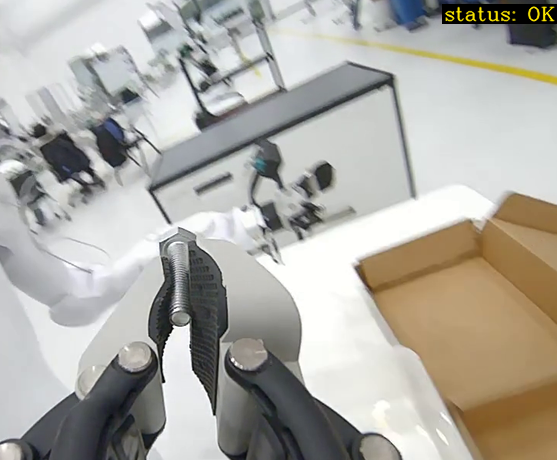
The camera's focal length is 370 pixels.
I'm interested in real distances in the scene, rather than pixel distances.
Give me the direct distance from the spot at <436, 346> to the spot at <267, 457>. 0.58 meters
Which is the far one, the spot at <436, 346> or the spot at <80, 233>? the spot at <80, 233>
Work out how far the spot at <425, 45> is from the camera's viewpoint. 4.26 meters
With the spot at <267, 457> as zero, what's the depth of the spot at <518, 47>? 3.34 meters
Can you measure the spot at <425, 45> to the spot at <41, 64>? 5.10 meters
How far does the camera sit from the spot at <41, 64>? 5.10 meters
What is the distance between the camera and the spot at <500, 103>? 2.72 meters
